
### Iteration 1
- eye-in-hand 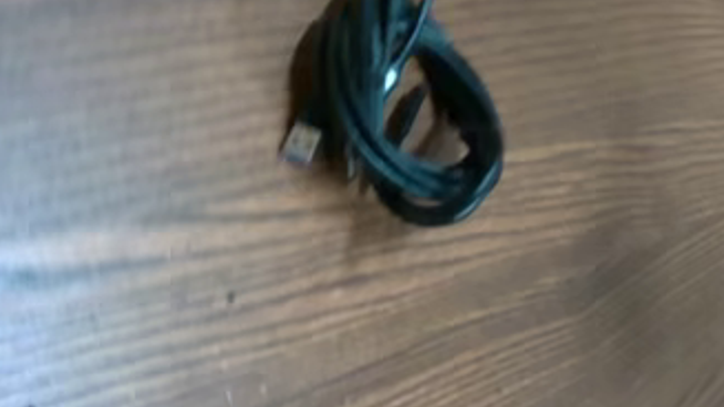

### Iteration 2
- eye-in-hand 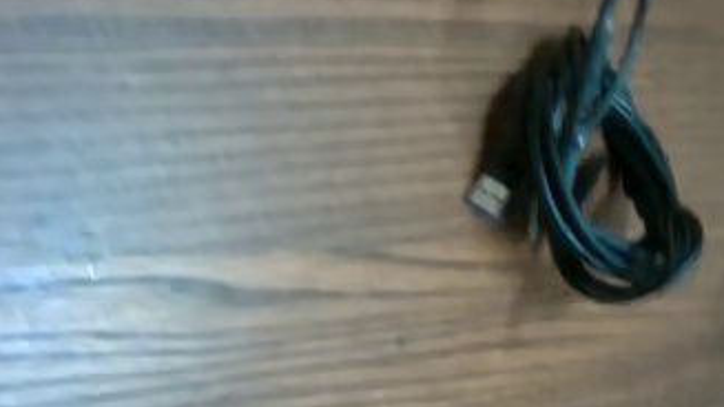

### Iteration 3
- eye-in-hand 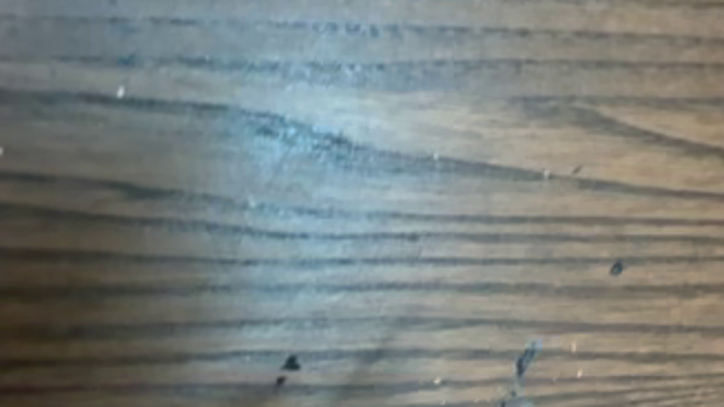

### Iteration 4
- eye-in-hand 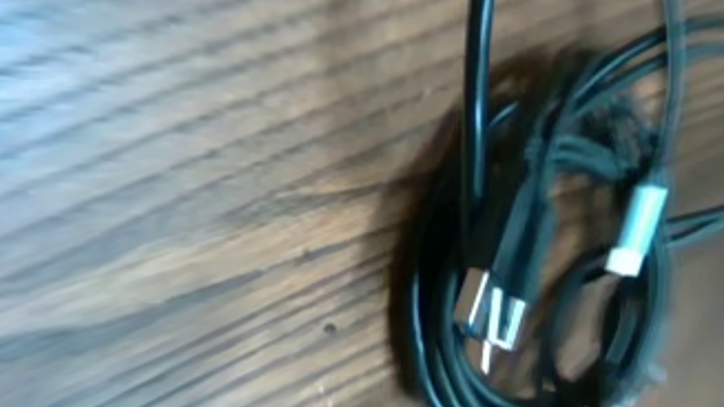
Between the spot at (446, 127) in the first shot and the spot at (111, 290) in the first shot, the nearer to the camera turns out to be the spot at (111, 290) in the first shot.
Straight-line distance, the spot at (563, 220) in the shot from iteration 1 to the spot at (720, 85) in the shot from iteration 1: 11 inches.
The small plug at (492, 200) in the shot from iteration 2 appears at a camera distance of 11 inches.
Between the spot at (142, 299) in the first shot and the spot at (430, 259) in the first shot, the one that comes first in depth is the spot at (142, 299) in the first shot.
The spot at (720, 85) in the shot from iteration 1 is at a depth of 22 inches.
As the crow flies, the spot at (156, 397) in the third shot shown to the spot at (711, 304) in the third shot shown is 5 inches.
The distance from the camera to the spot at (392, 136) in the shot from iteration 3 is 5 inches.
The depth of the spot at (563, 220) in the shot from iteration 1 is 15 inches.
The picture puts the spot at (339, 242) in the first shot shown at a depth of 12 inches.
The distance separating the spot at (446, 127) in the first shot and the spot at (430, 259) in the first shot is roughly 3 inches.
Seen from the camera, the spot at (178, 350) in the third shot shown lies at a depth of 5 inches.
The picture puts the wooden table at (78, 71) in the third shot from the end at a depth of 8 inches.
